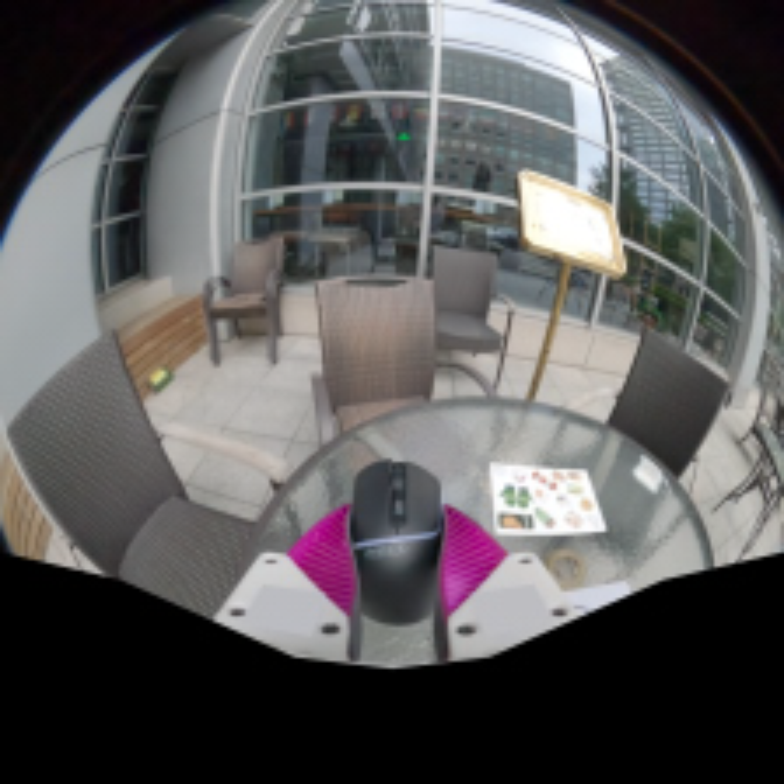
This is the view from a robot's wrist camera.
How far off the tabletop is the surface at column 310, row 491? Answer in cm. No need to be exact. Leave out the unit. 0
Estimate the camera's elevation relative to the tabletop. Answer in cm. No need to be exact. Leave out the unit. 40
